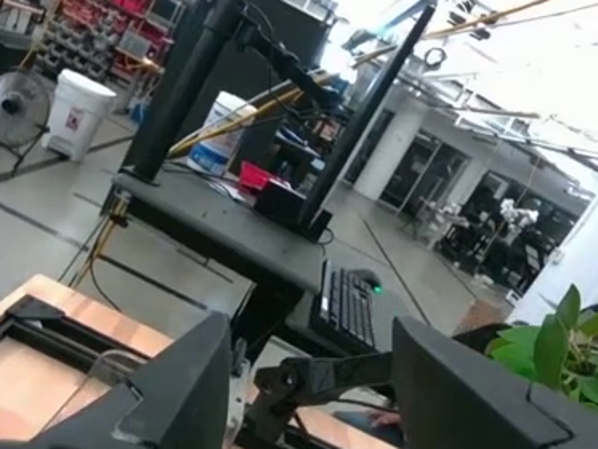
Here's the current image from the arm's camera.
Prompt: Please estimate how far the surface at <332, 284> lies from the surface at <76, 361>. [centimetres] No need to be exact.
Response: ~69 cm

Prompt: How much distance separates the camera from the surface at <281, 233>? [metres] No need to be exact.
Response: ~1.21 m

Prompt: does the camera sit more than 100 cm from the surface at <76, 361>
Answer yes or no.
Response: no

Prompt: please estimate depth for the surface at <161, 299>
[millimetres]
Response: ~2742 mm

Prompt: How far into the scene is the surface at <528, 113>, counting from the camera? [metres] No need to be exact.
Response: ~4.95 m

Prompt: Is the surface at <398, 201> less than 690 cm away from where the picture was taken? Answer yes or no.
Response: yes

